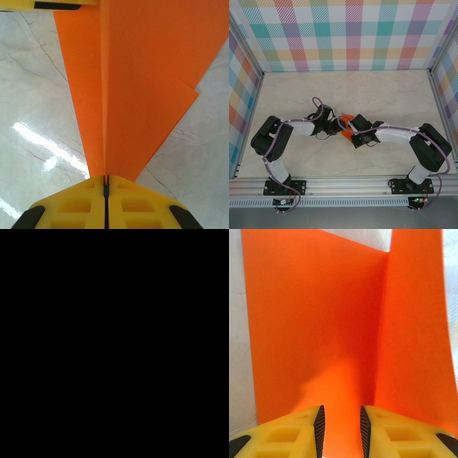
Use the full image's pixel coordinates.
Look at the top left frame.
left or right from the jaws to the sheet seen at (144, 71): right
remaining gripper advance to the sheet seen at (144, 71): 33 mm
